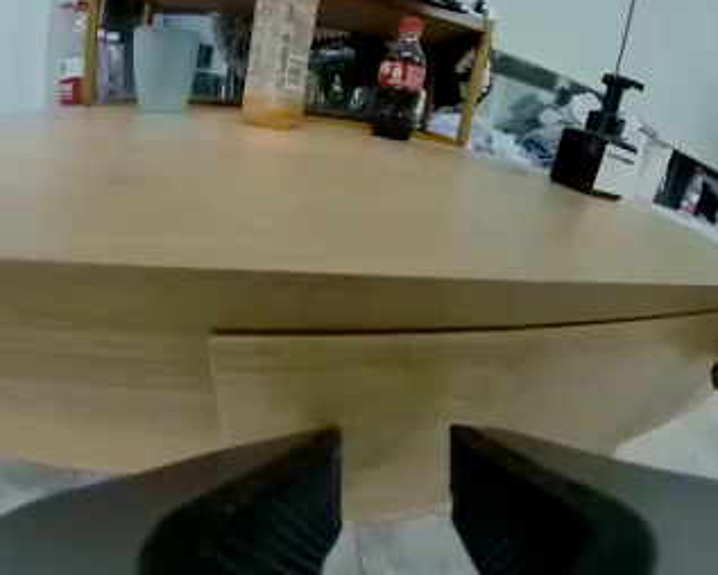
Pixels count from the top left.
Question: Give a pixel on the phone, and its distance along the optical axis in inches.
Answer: phone not found

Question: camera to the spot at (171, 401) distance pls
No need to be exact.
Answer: 3 in

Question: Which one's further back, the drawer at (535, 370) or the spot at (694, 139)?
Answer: the spot at (694, 139)

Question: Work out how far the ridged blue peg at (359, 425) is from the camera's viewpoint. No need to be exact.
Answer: ridged blue peg not found

